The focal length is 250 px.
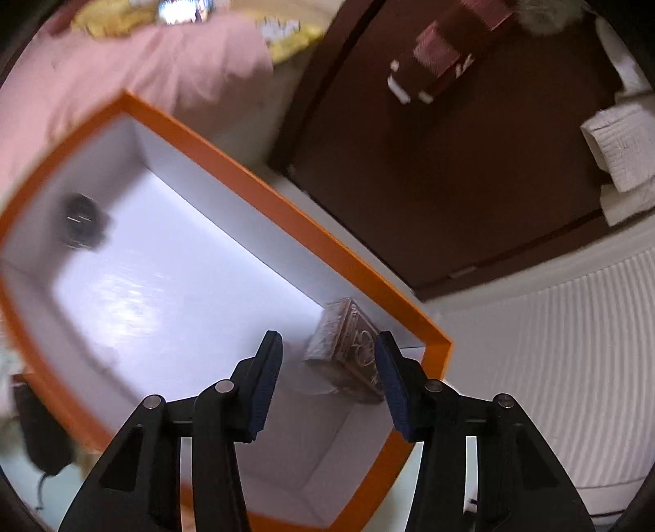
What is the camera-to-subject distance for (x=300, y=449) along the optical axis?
13.8cm

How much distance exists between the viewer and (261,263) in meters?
0.16

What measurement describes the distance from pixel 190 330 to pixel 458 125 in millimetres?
580

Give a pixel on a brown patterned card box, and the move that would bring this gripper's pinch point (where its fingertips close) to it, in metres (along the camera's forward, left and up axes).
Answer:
(348,348), offset (0.005, -0.012, -0.004)

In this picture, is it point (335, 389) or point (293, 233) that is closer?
point (293, 233)

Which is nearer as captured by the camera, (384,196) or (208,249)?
(208,249)

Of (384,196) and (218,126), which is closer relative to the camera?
(218,126)

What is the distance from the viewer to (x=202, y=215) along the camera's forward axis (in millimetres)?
150

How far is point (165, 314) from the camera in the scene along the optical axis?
12.7 cm

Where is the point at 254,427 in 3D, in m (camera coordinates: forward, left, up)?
(0.067, 0.022, -0.048)

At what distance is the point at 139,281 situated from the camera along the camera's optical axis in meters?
0.12

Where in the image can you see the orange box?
[262, 180]

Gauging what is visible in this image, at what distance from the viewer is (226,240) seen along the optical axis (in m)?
0.15

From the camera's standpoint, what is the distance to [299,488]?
5.06 inches

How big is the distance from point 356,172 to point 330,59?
0.34 m

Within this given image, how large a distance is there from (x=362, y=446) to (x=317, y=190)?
0.80 meters

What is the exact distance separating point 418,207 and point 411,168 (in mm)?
124

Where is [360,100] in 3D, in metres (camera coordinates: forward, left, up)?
(0.497, -0.083, 0.416)

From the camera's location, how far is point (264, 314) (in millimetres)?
153
